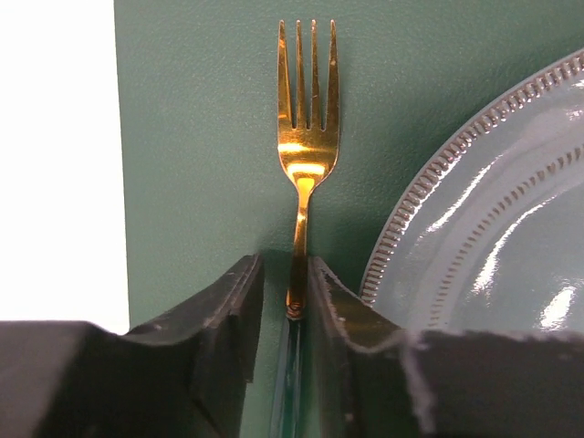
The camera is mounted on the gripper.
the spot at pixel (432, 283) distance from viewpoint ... 13.1 centimetres
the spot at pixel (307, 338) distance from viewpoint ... 15.5 centimetres
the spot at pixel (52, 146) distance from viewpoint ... 16.5 centimetres
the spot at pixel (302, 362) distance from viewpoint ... 15.8 centimetres
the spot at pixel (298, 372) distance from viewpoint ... 16.0 centimetres
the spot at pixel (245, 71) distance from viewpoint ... 13.8 centimetres
